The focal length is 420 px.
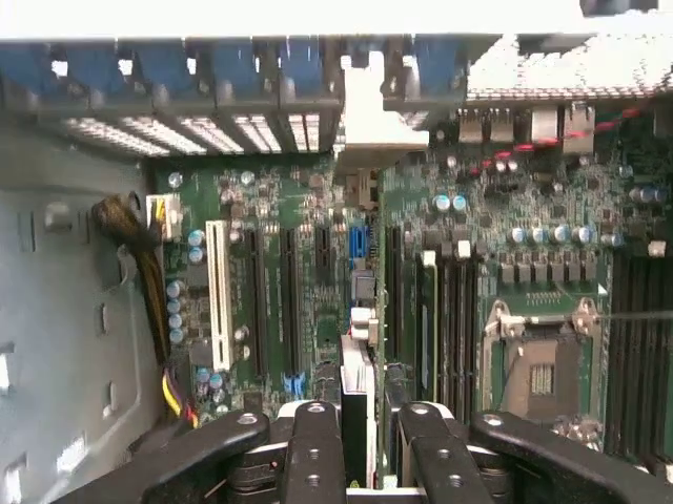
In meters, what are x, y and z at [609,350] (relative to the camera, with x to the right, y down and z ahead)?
(0.175, 0.060, 0.262)

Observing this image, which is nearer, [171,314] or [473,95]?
[473,95]

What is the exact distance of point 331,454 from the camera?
8.5 cm

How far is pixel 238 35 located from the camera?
0.092 meters

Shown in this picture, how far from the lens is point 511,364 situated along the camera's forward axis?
0.258 metres

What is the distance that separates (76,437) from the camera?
0.549ft

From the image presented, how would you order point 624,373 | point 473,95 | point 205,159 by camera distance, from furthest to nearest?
1. point 624,373
2. point 205,159
3. point 473,95

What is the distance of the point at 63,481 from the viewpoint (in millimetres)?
158

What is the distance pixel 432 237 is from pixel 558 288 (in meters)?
0.088

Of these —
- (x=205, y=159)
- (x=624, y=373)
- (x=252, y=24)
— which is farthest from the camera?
(x=624, y=373)

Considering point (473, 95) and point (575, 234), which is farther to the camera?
point (575, 234)

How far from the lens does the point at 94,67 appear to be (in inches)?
4.72

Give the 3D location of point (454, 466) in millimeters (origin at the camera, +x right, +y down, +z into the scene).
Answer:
(23, 41, 80)

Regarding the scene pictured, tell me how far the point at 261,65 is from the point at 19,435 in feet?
0.477

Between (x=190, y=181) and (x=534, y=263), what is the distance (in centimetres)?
21.3

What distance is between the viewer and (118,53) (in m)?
0.121

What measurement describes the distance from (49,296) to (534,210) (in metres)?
0.253

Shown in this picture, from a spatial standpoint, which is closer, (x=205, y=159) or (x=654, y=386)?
(x=205, y=159)

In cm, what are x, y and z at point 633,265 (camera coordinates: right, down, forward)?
(18.5, 0.5, 25.4)

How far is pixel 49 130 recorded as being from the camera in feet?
0.495

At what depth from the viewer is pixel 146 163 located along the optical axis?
0.236 metres

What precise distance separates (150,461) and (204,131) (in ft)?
0.431

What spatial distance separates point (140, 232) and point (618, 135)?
273mm
